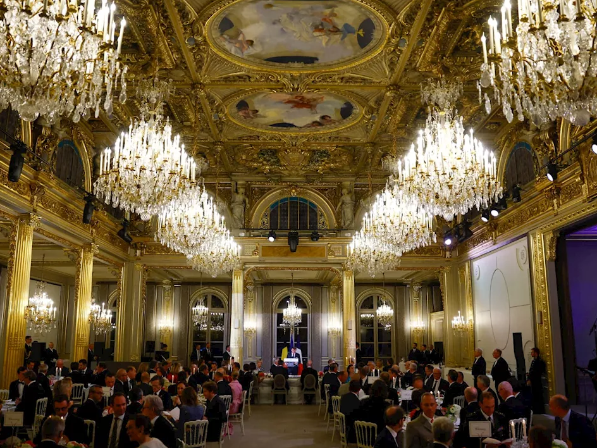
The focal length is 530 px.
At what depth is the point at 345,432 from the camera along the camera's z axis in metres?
7.68

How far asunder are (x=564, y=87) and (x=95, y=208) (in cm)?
1135

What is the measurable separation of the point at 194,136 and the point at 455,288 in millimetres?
9961

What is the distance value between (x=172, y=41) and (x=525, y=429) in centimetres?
818

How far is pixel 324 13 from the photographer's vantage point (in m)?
8.89

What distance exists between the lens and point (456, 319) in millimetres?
17388

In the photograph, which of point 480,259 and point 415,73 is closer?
point 415,73

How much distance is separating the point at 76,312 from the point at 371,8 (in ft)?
33.4

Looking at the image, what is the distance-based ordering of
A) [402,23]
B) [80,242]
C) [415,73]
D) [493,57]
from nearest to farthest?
[493,57] < [402,23] < [415,73] < [80,242]

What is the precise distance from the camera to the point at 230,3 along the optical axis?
28.0 ft

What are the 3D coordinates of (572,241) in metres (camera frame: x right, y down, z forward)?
(6.90, 0.44, 13.55)

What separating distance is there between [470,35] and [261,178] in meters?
9.78

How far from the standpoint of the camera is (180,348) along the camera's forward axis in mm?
23739

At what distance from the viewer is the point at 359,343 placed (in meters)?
24.3

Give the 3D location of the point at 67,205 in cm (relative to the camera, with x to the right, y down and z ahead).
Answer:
(-548, -43, 1245)

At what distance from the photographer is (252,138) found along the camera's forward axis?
15065mm

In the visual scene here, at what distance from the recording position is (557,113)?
16.4 ft

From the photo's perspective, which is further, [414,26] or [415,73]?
[415,73]

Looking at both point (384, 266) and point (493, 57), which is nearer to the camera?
point (493, 57)

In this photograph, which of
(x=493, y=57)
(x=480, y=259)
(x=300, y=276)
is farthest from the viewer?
(x=300, y=276)

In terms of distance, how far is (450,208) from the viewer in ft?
29.0

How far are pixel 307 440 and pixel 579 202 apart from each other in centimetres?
695

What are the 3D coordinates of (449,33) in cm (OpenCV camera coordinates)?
(262, -330, 925)
